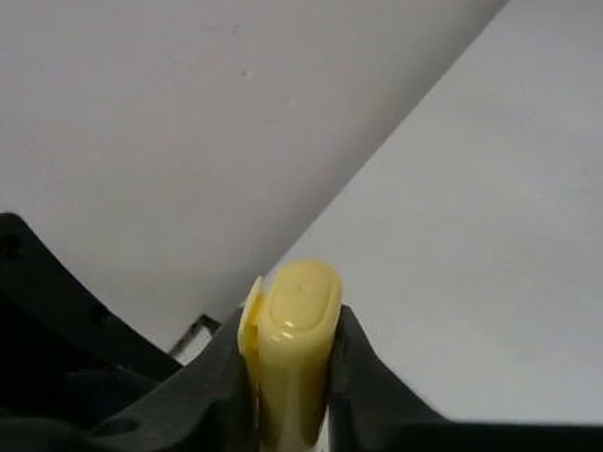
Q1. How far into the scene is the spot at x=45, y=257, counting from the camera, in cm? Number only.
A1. 16.9

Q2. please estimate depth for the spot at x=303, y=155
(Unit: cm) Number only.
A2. 68.1

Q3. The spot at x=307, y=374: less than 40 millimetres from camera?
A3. no

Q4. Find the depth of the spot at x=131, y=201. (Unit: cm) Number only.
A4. 63.8

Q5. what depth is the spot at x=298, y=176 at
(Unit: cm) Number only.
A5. 69.2

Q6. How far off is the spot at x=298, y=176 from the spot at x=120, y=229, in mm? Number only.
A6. 221

